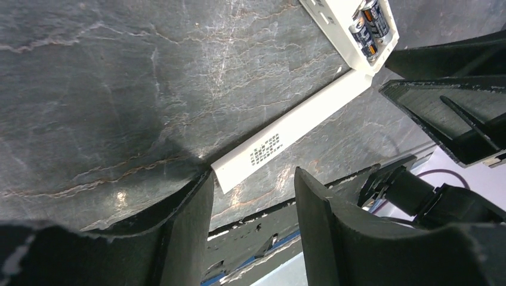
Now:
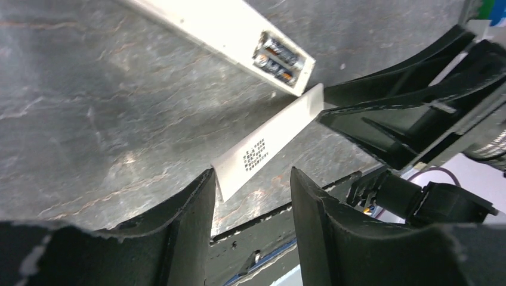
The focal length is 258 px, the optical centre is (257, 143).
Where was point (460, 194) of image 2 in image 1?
[475, 200]
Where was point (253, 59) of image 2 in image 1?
[352, 21]
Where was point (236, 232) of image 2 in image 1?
[263, 215]
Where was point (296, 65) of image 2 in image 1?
[383, 38]
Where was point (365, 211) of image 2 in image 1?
[370, 203]
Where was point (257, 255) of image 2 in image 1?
[274, 238]
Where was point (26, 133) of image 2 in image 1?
[74, 71]
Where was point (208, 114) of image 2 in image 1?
[275, 81]
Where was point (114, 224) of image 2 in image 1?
[152, 197]
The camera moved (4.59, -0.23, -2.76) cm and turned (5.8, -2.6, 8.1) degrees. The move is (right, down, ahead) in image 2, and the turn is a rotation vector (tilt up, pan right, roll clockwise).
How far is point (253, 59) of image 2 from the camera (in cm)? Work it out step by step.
Same point in image 1: (352, 21)
Lens distortion: small
Corrected for the turn = (352, 21) rotated by (-5.8, 2.6, -8.1) degrees = (345, 37)
Parallax in x = 345 − 253 = 92 px
Pixels from centre = 345 − 257 = 88 px
Depth = (focal length × move right − pixels from centre × move ahead) / parallax = (258 × 4.59 − 88 × (-2.76)) / 92 = (1184.22 − (-242.88)) / 92 = 1427.1 / 92 = 15.5 cm
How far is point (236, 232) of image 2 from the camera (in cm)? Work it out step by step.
Same point in image 1: (263, 215)
Lens distortion: small
Corrected for the turn = (263, 215) rotated by (-5.8, 2.6, -8.1) degrees = (287, 242)
Parallax in x = 287 − 236 = 51 px
Pixels from centre = 287 − 257 = 30 px
Depth = (focal length × move right − pixels from centre × move ahead) / parallax = (258 × 4.59 − 30 × (-2.76)) / 51 = (1184.22 − (-82.8)) / 51 = 1267.02 / 51 = 24.8 cm
